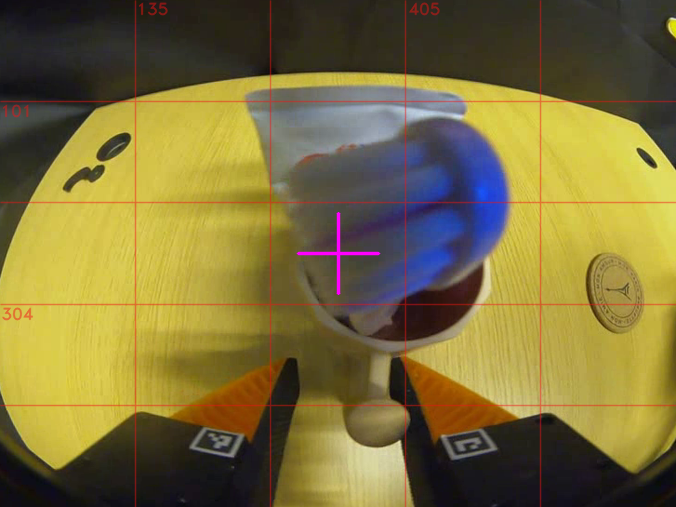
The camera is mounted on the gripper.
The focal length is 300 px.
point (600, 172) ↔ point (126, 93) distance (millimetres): 668
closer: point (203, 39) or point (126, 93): point (203, 39)
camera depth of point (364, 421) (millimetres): 92
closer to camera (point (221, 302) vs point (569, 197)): point (221, 302)
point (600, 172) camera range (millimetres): 253
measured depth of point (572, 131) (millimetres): 290
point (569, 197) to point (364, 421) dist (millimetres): 301
